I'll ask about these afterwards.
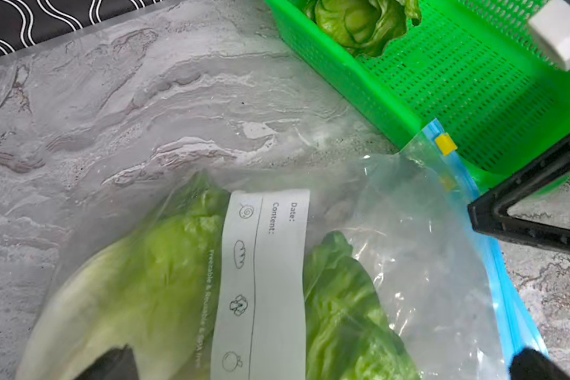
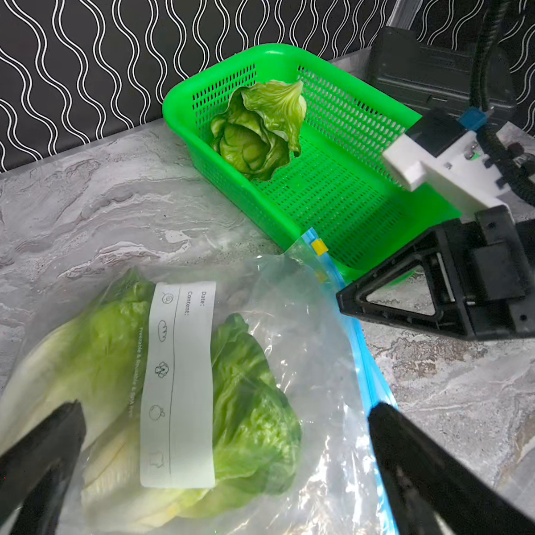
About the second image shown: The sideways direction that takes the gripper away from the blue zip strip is left.
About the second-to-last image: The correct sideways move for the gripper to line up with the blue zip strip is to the right.
